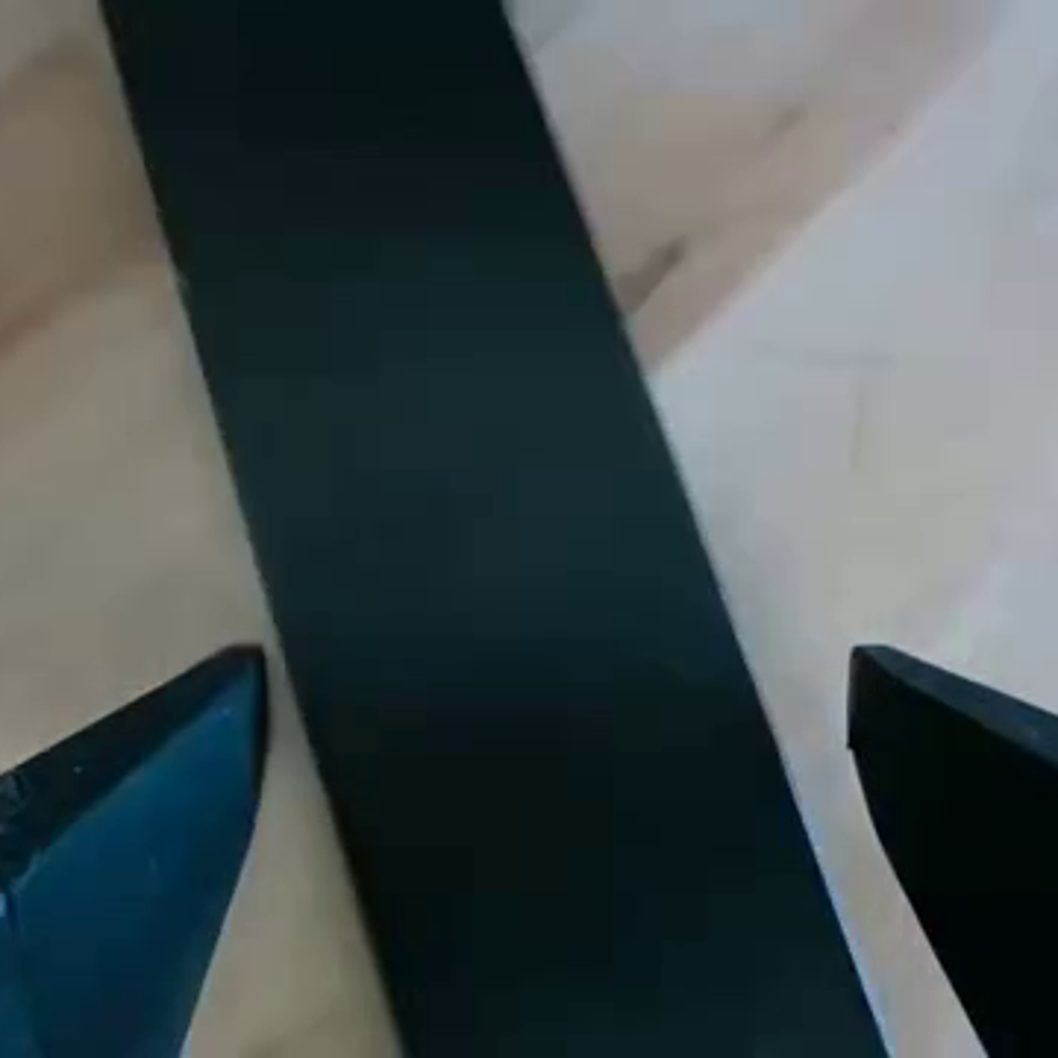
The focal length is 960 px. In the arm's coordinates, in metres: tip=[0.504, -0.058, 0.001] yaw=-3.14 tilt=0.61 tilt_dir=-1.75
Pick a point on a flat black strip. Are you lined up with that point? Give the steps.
Flat black strip: at (445, 530)
Going straight down, the gripper lands at: (550, 698)
Offset right in the picture: about -0.014 m
Offset up in the picture: about 0.021 m
Picture right, in the arm's axes = (cos(yaw), sin(yaw)) = (cos(-3.14), sin(-3.14)) = (-1.000, -0.002)
Picture up, in the arm's axes = (-sin(yaw), cos(yaw)) = (0.002, -1.000)
Move = offset right * picture right + offset up * picture up = -0.014 * (-1.000, -0.002) + 0.021 * (0.002, -1.000) = (0.014, -0.021) m
Goal = tip + move = (0.504, -0.058) + (0.014, -0.021) = (0.518, -0.079) m
Length of the move = sqrt(0.014^2 + (-0.021)^2) = 0.025 m
Lined up (within 0.02 m)? 0.025 >= 0.02, so no
